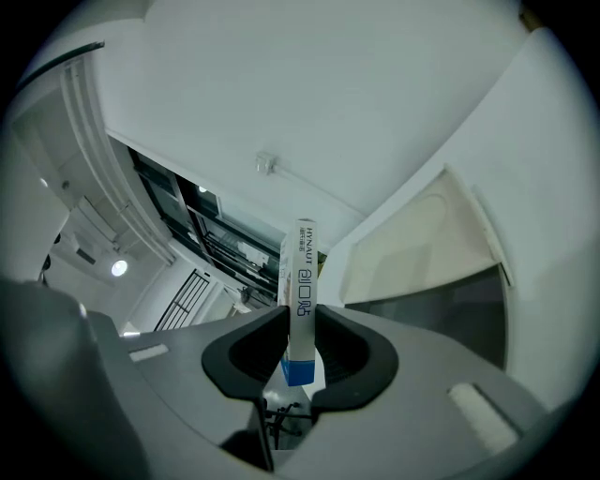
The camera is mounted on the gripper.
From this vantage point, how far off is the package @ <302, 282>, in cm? The camera is 10.5 centimetres from the package @ <302, 282>.
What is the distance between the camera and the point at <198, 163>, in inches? It's 28.4 inches away.
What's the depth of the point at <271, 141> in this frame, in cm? Close to 50.2 centimetres.
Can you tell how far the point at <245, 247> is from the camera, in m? 2.076 metres or so.
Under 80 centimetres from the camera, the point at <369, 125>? yes
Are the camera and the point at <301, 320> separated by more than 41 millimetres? yes
